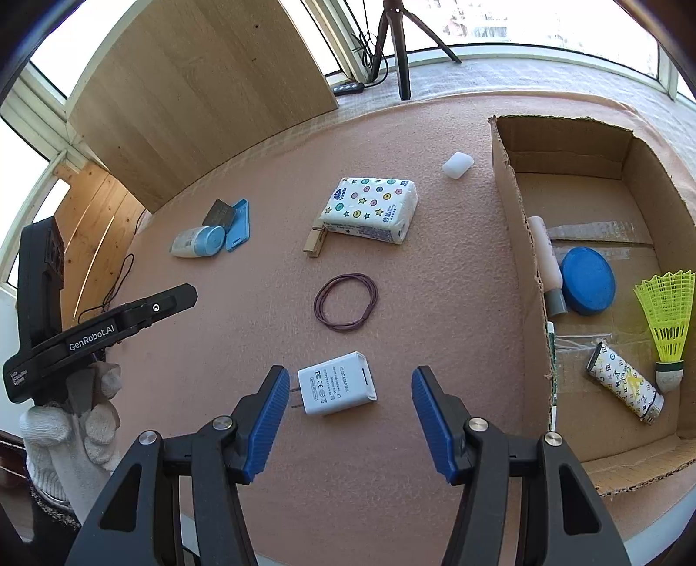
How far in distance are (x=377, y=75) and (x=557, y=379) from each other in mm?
514

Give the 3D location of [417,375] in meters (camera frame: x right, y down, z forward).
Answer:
(0.028, 0.030, 0.105)

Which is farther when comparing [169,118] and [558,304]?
[169,118]

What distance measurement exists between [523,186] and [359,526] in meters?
0.302

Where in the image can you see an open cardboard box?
(513, 218)

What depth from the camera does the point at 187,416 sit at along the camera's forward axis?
241mm

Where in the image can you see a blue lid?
(587, 286)

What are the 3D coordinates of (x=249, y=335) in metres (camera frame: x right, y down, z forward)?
(-0.095, 0.031, 0.243)

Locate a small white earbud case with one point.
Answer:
[457,164]

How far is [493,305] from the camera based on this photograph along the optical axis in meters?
0.168

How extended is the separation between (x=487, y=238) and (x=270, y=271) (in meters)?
0.203

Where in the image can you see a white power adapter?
(337, 383)

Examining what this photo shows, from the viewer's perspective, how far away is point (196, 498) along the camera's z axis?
0.043m

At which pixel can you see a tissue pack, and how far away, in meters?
(370,209), 0.205 meters

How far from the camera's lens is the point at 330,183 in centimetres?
27.9

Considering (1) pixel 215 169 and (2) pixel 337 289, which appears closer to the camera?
(2) pixel 337 289

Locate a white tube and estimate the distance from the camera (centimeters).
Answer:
(546, 261), 14.0 centimeters

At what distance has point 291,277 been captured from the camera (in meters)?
0.248

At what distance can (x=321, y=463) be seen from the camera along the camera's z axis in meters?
0.173

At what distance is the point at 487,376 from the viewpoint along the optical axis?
154 mm

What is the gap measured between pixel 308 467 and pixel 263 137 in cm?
49.9

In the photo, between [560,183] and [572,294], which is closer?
[572,294]

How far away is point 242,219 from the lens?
0.313m
